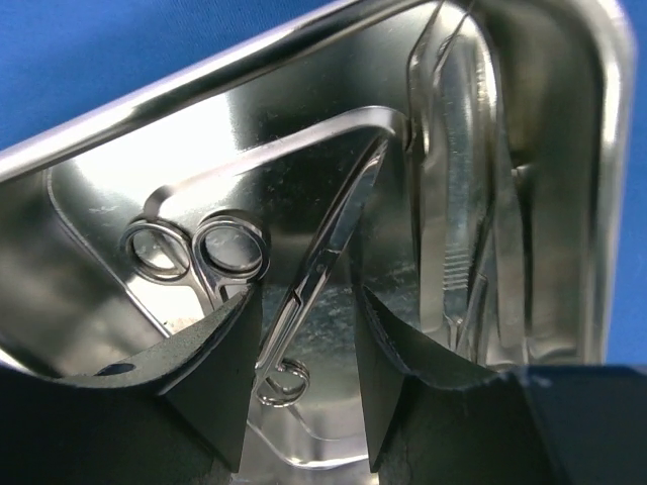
Find which of pixel (x=636, y=249) and pixel (x=74, y=57) lies farther from the camera. I'd go with pixel (x=636, y=249).
Tell me how far it is between pixel (x=320, y=273) and pixel (x=189, y=229). roughly 0.049 m
What's the distance from my viewpoint to pixel (x=61, y=187)? It's roughly 0.126 m from the lens.
What is the depth value of pixel (x=320, y=273)? 0.149 m from the camera.
Could you work out the distance between pixel (x=533, y=246) and pixel (x=61, y=187)? The distance is about 0.157 m.
Give the 3D distance separating pixel (x=74, y=57) and pixel (x=157, y=383). roughly 0.089 m
checking depth order, pixel (x=157, y=383) or pixel (x=533, y=246) nearer the camera? pixel (x=157, y=383)
How far off is pixel (x=189, y=229) from whoever took this picture? Around 0.137 m.
